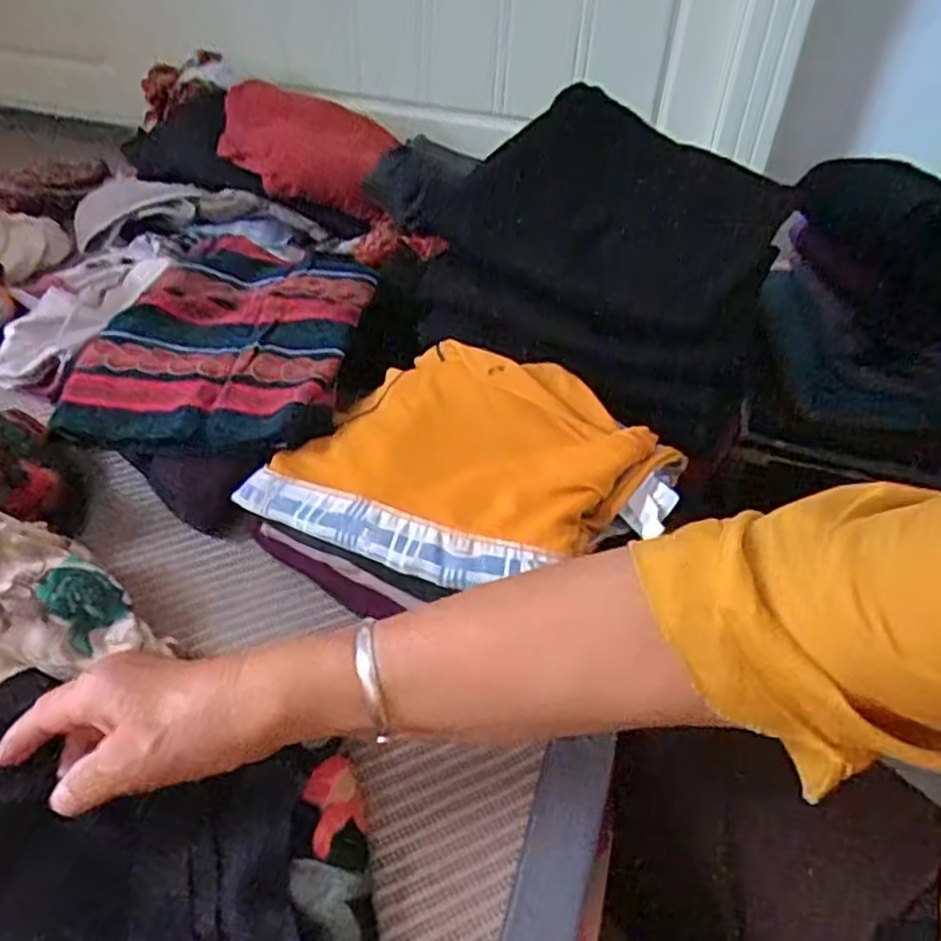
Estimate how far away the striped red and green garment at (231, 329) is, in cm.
66.1
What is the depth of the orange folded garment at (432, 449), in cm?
53.9
